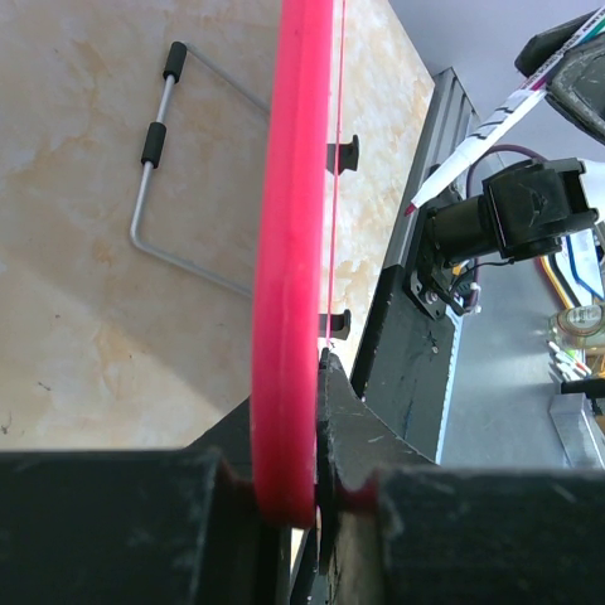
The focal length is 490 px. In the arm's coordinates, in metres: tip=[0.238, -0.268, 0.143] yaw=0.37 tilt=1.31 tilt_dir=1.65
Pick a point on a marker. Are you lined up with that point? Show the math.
Marker: at (517, 110)
Spot straight below the gripper: (106, 402)
Error right in the image ≈ 0.081 m
Error up in the image ≈ 0.115 m
Image right, in the arm's axes = (cos(yaw), sin(yaw)) = (cos(0.37), sin(0.37)) = (0.932, 0.362)
Image up, in the arm's axes = (-sin(yaw), cos(yaw)) = (-0.362, 0.932)
Move = error right × image right + error up × image up = 0.081 × (0.932, 0.362) + 0.115 × (-0.362, 0.932) = (0.034, 0.137) m
Target = tip + move = (0.238, -0.268) + (0.034, 0.137) = (0.272, -0.131) m
Length of the move = √(0.034² + 0.137²) = 0.141 m
Lined up (within 0.02 m)? 0.141 ≥ 0.02, so no
